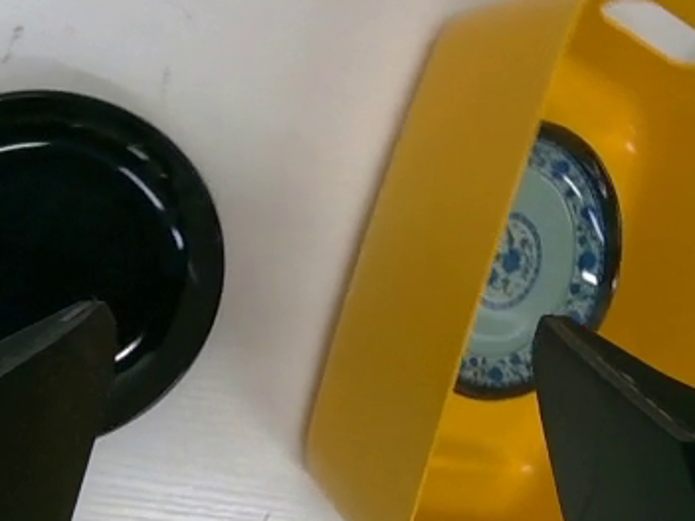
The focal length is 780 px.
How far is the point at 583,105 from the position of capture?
47.0 centimetres

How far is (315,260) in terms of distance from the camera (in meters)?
0.399

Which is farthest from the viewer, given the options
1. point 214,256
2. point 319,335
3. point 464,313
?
point 319,335

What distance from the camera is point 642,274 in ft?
1.575

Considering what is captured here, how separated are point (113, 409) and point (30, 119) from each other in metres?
0.128

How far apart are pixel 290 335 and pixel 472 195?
129 mm

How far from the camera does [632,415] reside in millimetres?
97

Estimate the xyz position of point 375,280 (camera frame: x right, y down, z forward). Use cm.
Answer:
(1.3, 0.9, 37.5)

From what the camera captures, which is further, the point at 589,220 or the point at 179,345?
the point at 589,220

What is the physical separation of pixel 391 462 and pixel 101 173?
0.171 m

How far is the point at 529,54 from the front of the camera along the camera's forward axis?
0.318m

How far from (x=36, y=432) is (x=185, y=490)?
0.285 meters

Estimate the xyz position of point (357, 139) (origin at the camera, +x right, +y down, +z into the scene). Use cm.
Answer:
(0.5, -6.2, 39.8)

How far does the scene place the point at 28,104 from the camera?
301 millimetres

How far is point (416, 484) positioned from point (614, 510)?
0.211 m

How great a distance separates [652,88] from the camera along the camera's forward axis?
0.457 metres

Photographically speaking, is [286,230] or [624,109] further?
[624,109]

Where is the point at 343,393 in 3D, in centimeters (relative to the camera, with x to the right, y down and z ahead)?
(-0.2, 6.3, 37.6)

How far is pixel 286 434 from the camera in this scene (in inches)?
16.10

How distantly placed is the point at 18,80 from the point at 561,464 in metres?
0.272

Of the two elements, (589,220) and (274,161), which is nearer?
(274,161)

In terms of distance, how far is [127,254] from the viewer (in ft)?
1.113

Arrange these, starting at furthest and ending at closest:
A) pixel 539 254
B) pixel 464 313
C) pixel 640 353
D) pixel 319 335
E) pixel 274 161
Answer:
1. pixel 640 353
2. pixel 539 254
3. pixel 319 335
4. pixel 274 161
5. pixel 464 313
